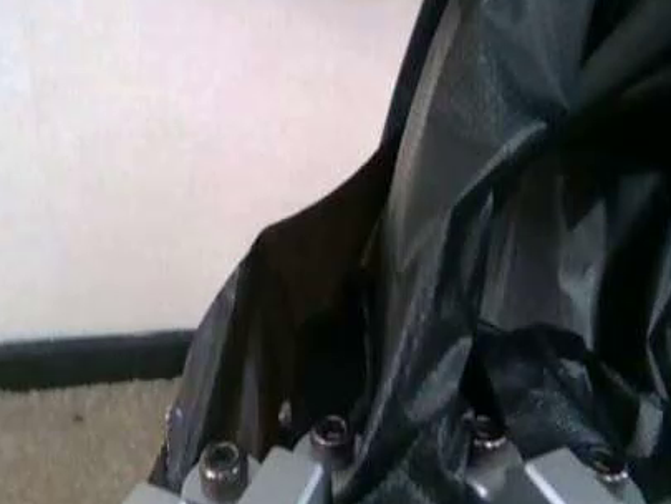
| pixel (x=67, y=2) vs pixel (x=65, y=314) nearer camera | pixel (x=67, y=2) |
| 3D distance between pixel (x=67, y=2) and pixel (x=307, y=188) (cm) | 21 |
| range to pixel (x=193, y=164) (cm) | 44 |
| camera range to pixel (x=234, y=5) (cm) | 38 |
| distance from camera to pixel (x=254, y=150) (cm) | 45 |
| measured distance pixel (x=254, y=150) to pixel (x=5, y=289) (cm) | 23 |
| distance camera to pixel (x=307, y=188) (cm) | 48 |
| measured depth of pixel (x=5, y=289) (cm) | 46 |
